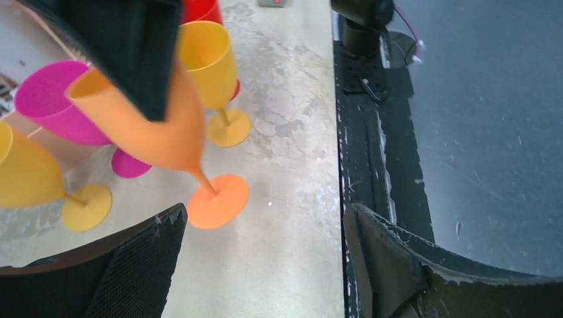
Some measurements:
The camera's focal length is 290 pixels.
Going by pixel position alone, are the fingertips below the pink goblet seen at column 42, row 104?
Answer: Yes
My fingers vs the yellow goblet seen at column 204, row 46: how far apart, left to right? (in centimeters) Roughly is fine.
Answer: Left: 9 cm
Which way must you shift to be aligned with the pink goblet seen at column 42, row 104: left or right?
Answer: Left
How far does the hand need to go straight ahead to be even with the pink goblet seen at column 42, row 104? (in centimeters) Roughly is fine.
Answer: 19 cm
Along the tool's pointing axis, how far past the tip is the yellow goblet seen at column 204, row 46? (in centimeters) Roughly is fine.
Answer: 27 cm
